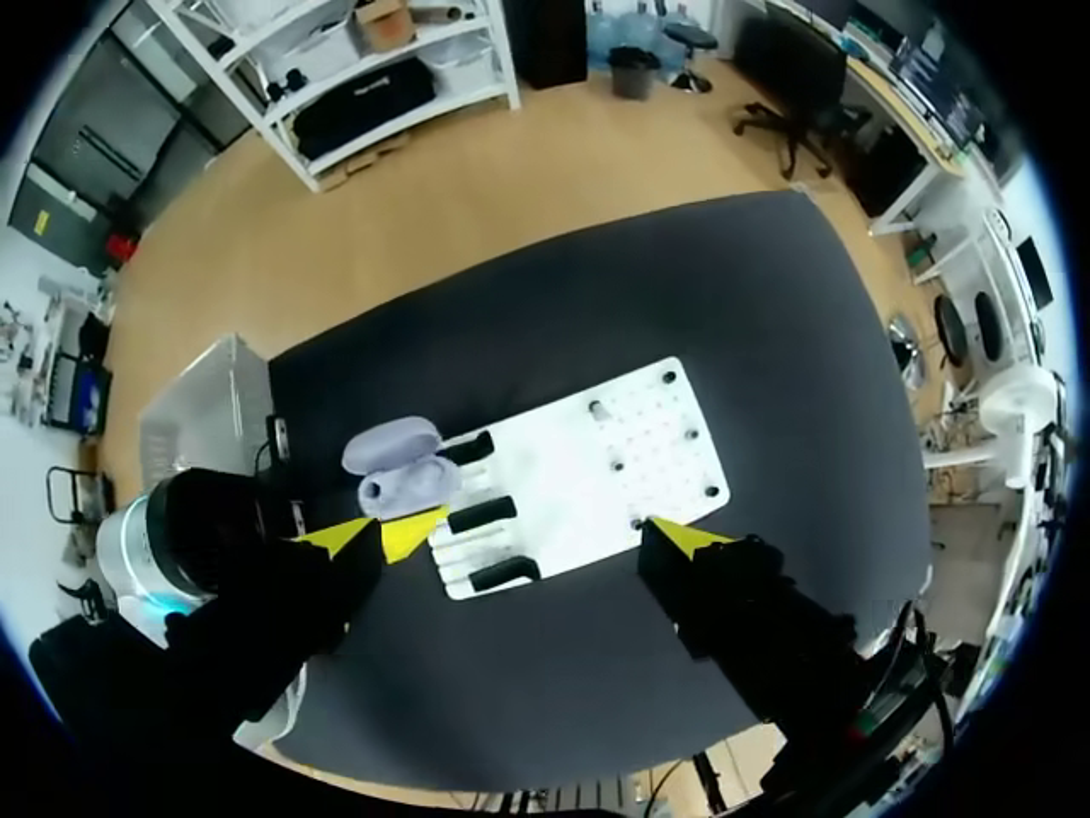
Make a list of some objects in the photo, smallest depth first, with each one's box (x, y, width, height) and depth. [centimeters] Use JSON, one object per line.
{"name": "white plastic board", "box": [429, 358, 300, 242], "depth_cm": 33.3}
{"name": "white metal shelf", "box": [308, 82, 198, 94], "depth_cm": 128.5}

